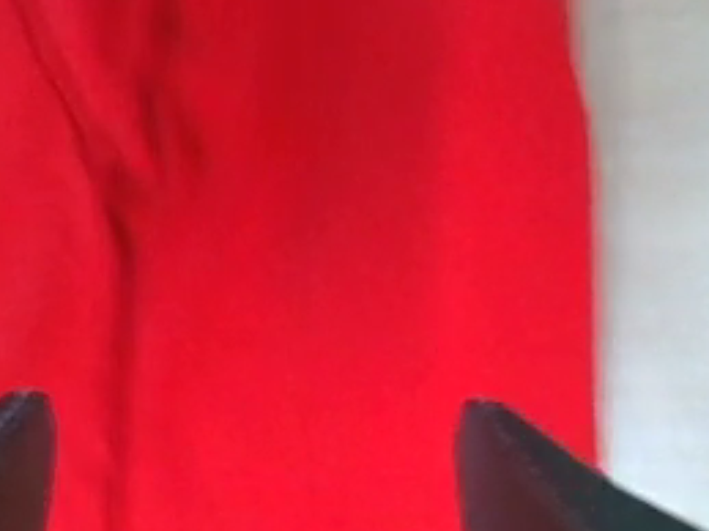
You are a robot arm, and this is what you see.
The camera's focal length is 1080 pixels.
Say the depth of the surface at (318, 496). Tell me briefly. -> The distance from the camera to the surface at (318, 496) is 0.29 m.
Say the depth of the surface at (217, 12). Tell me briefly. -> The distance from the camera to the surface at (217, 12) is 0.27 m.
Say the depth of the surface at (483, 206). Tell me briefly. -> The distance from the camera to the surface at (483, 206) is 0.27 m.
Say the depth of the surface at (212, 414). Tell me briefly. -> The distance from the camera to the surface at (212, 414) is 0.29 m.
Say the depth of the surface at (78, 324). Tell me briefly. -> The distance from the camera to the surface at (78, 324) is 0.30 m.
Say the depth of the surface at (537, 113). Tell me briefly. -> The distance from the camera to the surface at (537, 113) is 0.26 m.
